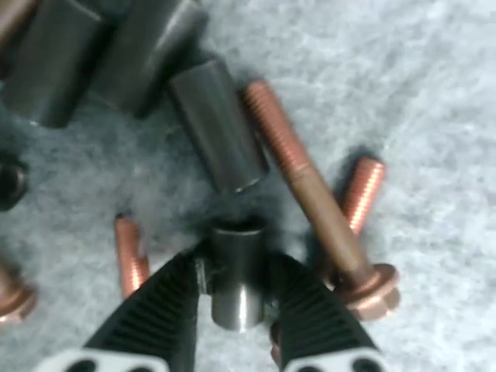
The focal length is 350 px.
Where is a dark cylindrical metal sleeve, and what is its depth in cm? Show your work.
Position in the image: (204, 92)
Opposite edges: (193, 67), (244, 187)
Apparent size = sqrt((244 - 193)^2 + (187 - 67)^2) = 130 px
Physical size: about 3.4 cm
Distance from the camera = focal length * physical size / apparent size = 350 * 3.4 / 130 = 9.2 cm
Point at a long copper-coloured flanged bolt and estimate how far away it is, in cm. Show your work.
Position in the image: (369, 292)
Opposite edges: (259, 125), (387, 313)
Apparent size = sqrt((387 - 259)^2 + (313 - 125)^2) = 227 px
Physical size: about 6.4 cm
Distance from the camera = focal length * physical size / apparent size = 350 * 6.4 / 227 = 9.9 cm
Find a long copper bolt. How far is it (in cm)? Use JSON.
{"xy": [18, 296], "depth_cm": 11.7}
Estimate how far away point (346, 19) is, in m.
0.096
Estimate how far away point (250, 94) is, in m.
0.097
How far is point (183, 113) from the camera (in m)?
0.093
